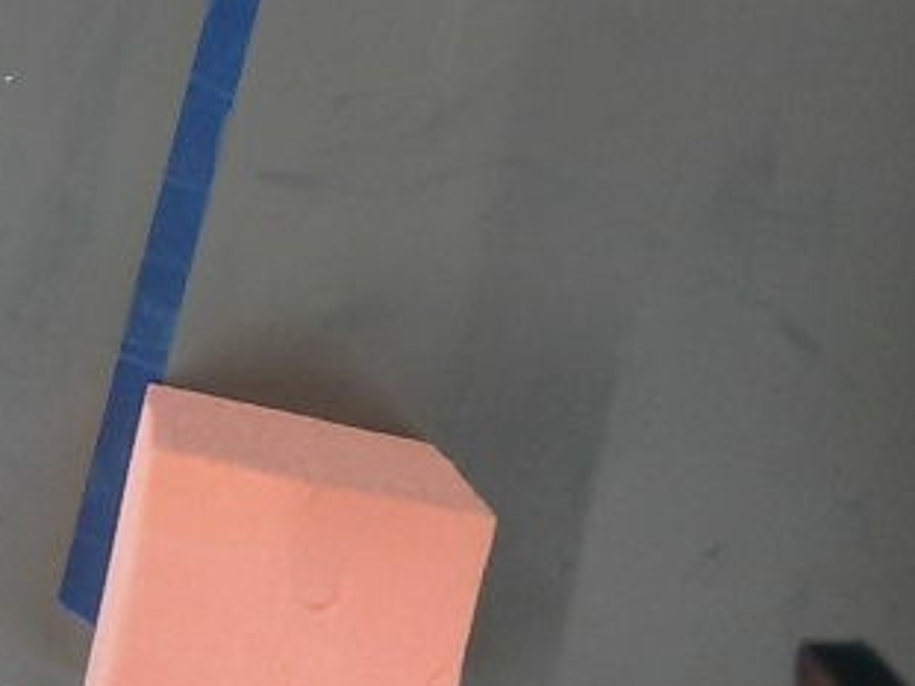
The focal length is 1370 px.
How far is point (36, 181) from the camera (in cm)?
27.4
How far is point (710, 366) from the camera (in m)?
0.282
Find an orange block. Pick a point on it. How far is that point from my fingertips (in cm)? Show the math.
Where the fingertips would meet: at (369, 682), depth ≈ 16.0 cm
Orange block: at (298, 554), depth ≈ 21.8 cm
Ahead = object depth - fingertip depth = 21.8 - 16.0 = 5.8 cm
Right of the fingertips ≈ -0.7 cm
Down from the fingertips ≈ 0.0 cm
Straight-line distance = sqrt(ahead^2 + right^2 + down^2) = sqrt(5.8^2 + (-0.7)^2 + 0.0^2) = 5.8 cm
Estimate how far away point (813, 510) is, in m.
0.285
